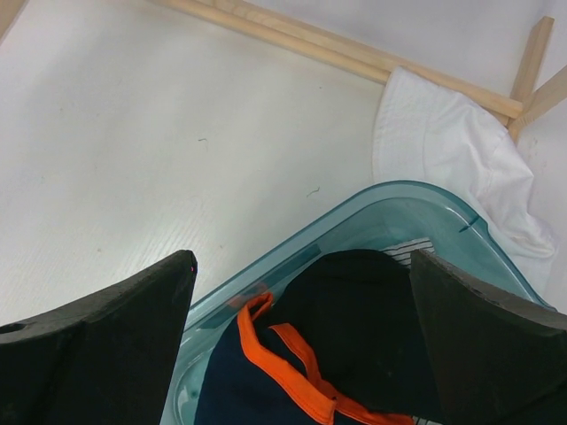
From the camera, how far is pixel (534,219)?
Answer:
32.3 cm.
Camera-to-pixel (185,41) range?
Answer:
45.6 cm.
Pixel (480,340) is how far from the camera?
Answer:
8.8 cm.
the depth at pixel (289,275)?
Answer:
35.6 cm.
Find which of pixel (460,166) and pixel (52,142) lies farther from the camera.
Answer:
Pixel (52,142).
